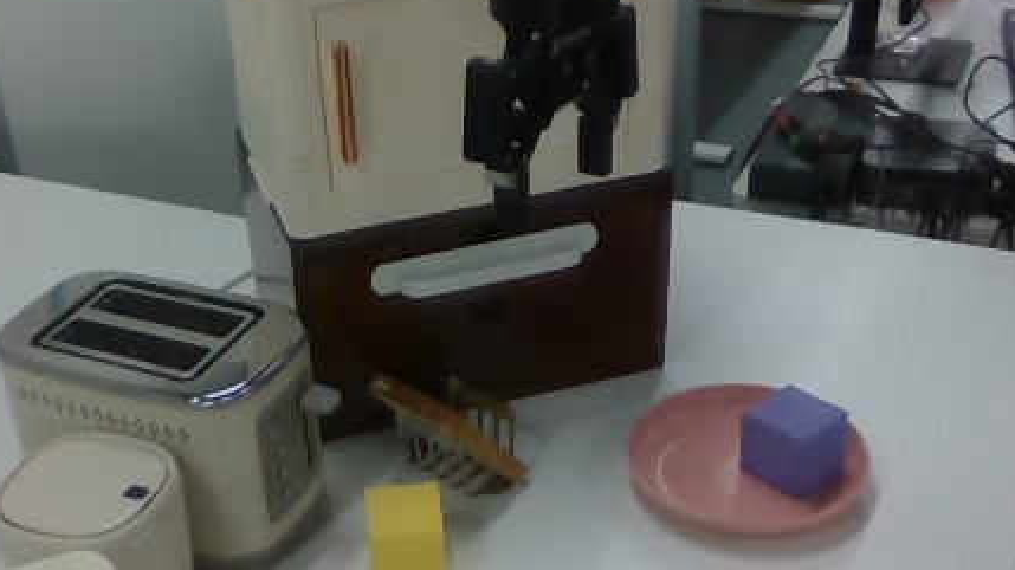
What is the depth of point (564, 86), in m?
0.835
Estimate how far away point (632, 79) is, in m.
0.904
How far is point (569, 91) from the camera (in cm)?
85.4
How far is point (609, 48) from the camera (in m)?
0.895
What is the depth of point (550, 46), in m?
0.826
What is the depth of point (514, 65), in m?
0.816
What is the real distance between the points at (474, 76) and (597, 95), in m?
0.108
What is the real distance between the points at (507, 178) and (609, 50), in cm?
12.3
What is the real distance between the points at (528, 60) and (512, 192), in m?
0.077
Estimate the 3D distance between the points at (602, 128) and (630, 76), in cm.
3.7
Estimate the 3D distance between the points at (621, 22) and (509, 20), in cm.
9.7
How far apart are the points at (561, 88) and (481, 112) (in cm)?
5.5
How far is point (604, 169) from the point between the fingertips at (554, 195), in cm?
4.4
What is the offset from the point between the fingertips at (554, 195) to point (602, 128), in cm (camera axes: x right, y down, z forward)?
3.1, -4.2, 0.9
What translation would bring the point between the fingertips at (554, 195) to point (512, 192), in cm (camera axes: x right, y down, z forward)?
-3.2, 0.4, -5.0
